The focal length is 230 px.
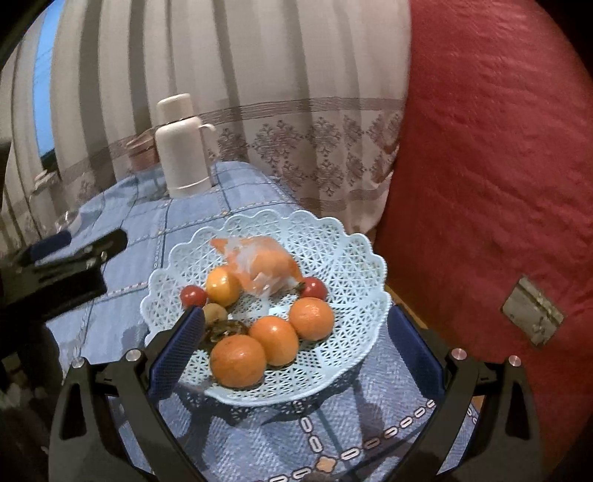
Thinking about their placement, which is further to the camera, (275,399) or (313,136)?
(313,136)

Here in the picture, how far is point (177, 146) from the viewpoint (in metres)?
0.430

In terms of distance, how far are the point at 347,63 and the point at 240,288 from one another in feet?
2.869

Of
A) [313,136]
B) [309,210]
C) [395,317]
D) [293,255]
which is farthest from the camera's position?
[309,210]

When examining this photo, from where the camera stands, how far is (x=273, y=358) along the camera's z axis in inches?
6.15

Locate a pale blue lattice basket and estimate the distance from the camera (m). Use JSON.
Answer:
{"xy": [341, 241], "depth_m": 0.239}

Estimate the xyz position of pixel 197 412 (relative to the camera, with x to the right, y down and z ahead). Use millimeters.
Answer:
(-74, 130, 128)

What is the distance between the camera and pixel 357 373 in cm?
14.9

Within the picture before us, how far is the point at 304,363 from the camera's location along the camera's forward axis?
0.538ft

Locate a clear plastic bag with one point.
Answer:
(259, 263)

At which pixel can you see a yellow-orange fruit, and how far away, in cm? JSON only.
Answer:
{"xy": [222, 286], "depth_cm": 21.0}

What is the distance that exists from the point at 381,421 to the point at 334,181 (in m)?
0.841

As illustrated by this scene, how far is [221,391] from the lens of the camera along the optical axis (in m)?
0.120

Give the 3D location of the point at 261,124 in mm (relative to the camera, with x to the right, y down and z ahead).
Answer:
(-101, -378, 655)

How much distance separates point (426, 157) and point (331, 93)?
47.7 centimetres

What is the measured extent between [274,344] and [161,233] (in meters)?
0.316

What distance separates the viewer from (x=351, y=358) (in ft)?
0.436

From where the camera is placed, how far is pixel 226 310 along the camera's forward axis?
0.223 metres

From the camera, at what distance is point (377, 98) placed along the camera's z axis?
2.492 feet

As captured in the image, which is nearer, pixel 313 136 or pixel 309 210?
pixel 313 136
